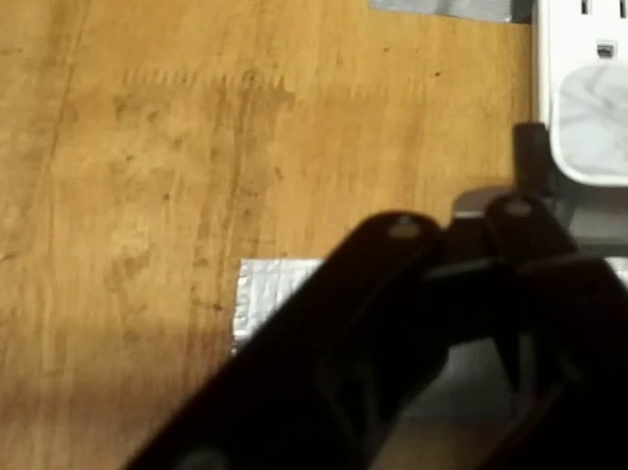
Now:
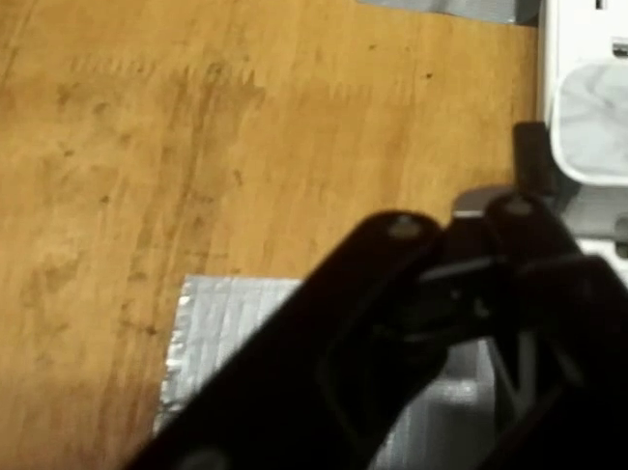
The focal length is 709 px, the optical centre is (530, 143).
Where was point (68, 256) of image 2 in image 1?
[140, 247]
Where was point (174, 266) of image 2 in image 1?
[231, 252]
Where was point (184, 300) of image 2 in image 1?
[242, 281]
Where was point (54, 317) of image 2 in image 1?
[135, 300]
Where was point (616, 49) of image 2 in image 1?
[601, 50]
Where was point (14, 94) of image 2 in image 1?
[77, 106]
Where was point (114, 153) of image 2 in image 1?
[169, 156]
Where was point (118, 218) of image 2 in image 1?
[179, 213]
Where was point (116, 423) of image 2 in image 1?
[196, 383]
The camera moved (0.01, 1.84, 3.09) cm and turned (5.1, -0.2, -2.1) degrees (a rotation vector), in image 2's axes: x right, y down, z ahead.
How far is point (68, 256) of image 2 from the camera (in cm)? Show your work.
Same point in image 1: (140, 247)
Lens distortion: small
Corrected for the turn = (140, 247) rotated by (-5.1, 0.2, 2.1) degrees = (132, 298)
Disparity in x = 132 - 68 = 64 px
Pixels from centre = 132 - 530 = -398 px
Depth = (focal length × move right - pixels from centre × move ahead) / disparity = (709 × 0.01 - (-398) × 3.09) / 64 = (7.09 - (-1229.82)) / 64 = 1236.91 / 64 = 19.3 cm
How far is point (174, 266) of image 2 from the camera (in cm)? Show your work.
Same point in image 1: (231, 252)
Lens distortion: small
Corrected for the turn = (231, 252) rotated by (-5.1, 0.2, 2.1) degrees = (224, 306)
Disparity in x = 224 - 174 = 50 px
Pixels from centre = 224 - 530 = -306 px
Depth = (focal length × move right - pixels from centre × move ahead) / disparity = (709 × 0.01 - (-306) × 3.09) / 50 = (7.09 - (-945.54)) / 50 = 952.63 / 50 = 19.1 cm
